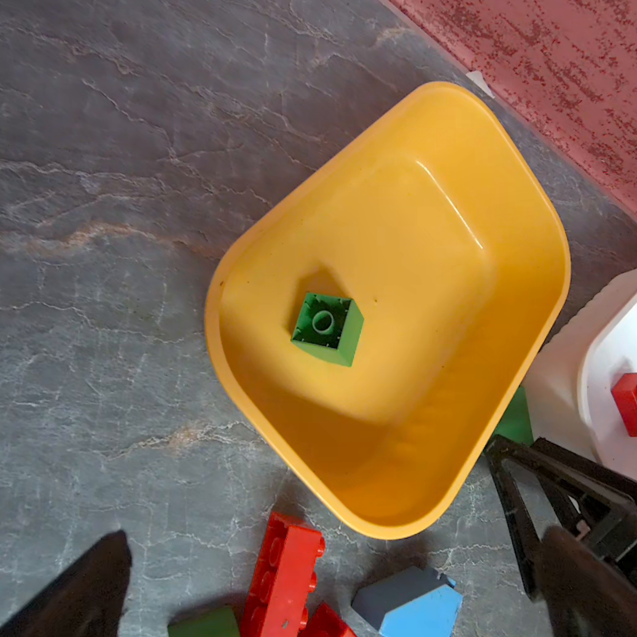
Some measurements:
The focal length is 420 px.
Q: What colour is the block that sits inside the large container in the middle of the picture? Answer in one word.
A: Green
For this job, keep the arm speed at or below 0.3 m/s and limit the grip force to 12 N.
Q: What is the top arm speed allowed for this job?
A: 0.3 m/s
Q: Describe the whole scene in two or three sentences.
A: A yellow-orange tub with a single toy block in it rests on a grey marbled surface. More toy blocks in red, green and blue lie near the bottom edge, and a white container holding something red is partly in view on the right. A reddish, speckled surface fills the top right corner, and dark parts intrude at the lower corners.
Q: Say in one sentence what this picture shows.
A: A top-down view of toy building blocks and plastic containers on a grey, veined surface, with parts of a gripper at the edges.
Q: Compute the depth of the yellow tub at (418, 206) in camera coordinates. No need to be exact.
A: 32 centimetres
